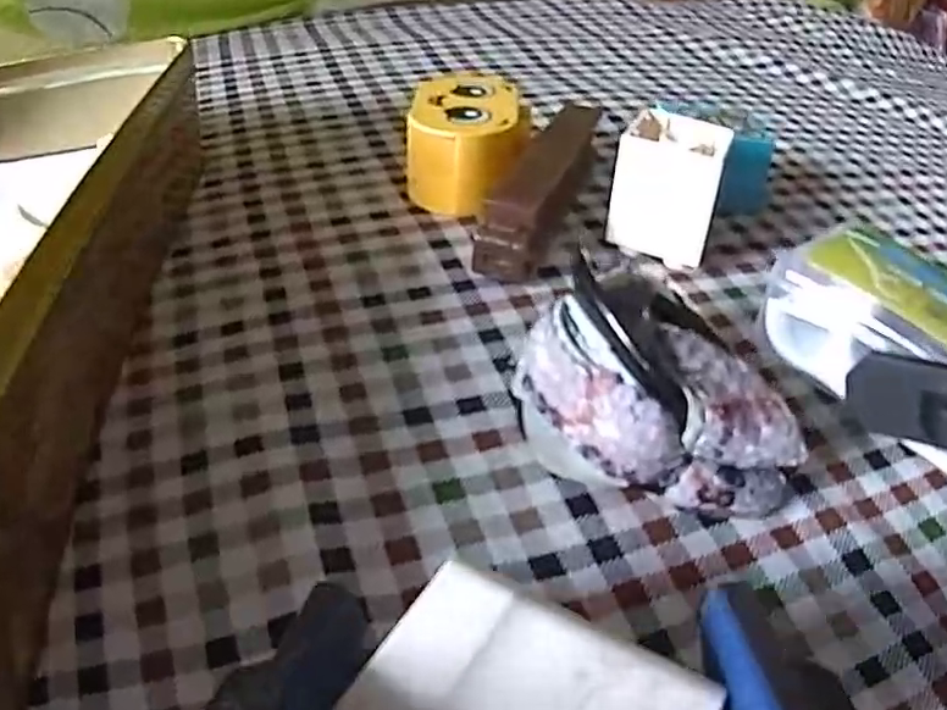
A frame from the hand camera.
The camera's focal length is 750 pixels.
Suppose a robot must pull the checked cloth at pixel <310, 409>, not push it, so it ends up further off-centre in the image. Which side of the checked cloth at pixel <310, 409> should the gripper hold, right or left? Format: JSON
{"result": "left"}
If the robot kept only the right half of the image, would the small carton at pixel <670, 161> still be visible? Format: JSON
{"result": "yes"}
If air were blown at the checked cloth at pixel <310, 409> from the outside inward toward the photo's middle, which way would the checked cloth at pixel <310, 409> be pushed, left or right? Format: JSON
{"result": "right"}
